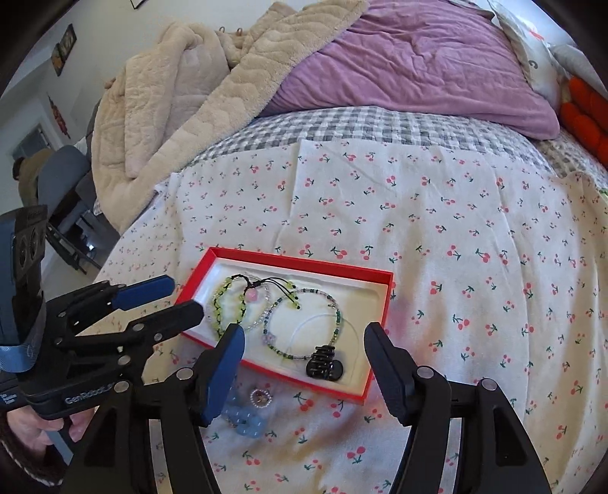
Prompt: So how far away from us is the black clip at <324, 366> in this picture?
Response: Maybe 14.2 cm.

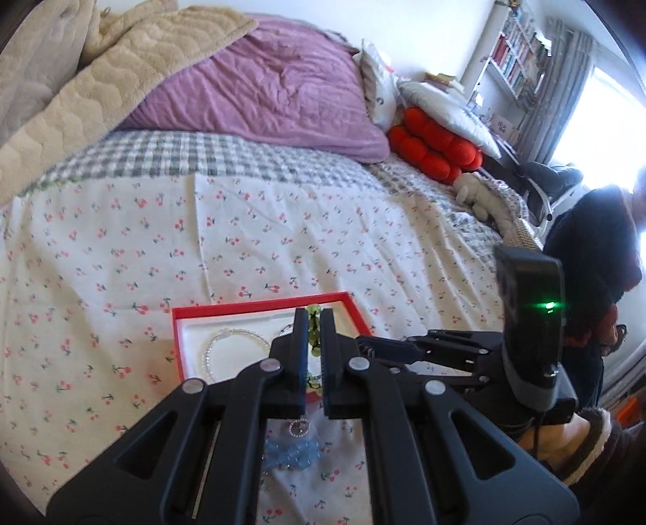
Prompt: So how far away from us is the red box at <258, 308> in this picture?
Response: Maybe 21.9 cm.

